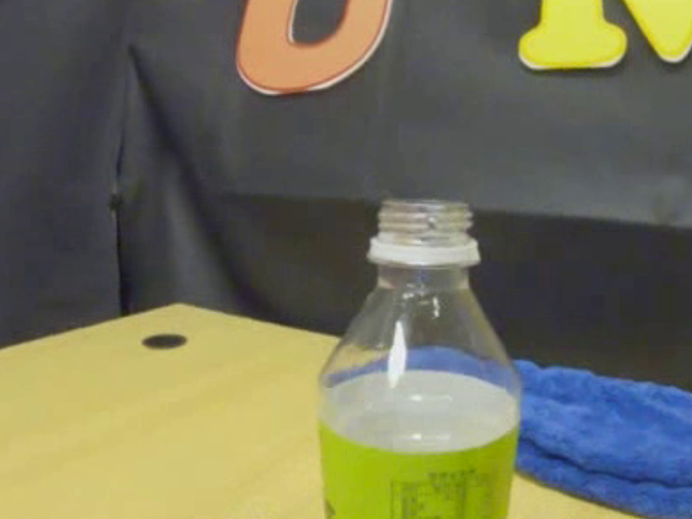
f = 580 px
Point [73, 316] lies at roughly 109.3 cm from the camera.
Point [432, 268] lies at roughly 14.9 cm from the camera.
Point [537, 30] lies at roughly 53.7 cm from the camera.
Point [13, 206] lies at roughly 101.2 cm from the camera.
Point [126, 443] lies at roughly 42.8 cm from the camera.
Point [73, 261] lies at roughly 109.5 cm from the camera.
